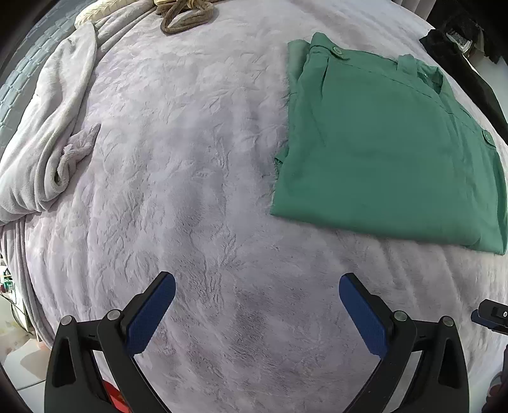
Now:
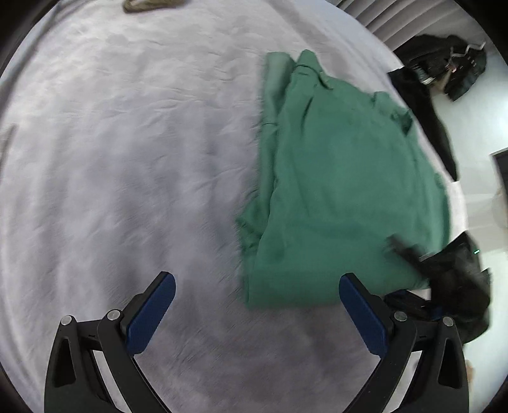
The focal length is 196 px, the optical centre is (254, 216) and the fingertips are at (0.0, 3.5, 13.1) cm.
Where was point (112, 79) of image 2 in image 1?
[175, 84]
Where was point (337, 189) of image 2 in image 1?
[359, 135]
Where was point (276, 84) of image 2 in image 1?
[295, 65]
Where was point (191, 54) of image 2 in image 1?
[230, 57]
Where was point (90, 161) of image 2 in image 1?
[167, 135]
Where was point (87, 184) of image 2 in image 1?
[166, 148]
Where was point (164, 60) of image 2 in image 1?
[211, 65]
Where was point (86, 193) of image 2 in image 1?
[166, 153]
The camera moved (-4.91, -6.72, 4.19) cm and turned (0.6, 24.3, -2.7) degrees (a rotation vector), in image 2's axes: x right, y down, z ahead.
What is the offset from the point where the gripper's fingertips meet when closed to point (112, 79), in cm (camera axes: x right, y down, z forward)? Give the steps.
Match in image 1: (175, 84)
Lens distortion: too large to triangulate
Depth by eye ~ 12.8 cm
Right of the camera ~ -15.3 cm
Down from the camera ~ -14.7 cm
Offset = (right, down, depth) - fingertips = (-15.3, -14.7, 12.8) - (0.0, 3.5, 13.1) = (-15.3, -18.2, -0.3) cm
Between the fingers? no
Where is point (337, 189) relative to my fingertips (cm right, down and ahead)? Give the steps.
Match in image 1: (359, 135)
Lens distortion: too large to triangulate
Depth by eye ~ 18.3 cm
Right of the camera ~ 8.4 cm
Down from the camera ~ -2.7 cm
Offset = (right, down, depth) - fingertips = (8.4, -2.7, 18.3) - (0.0, 3.5, 13.1) = (8.4, -6.2, 5.2) cm
Between the fingers? no
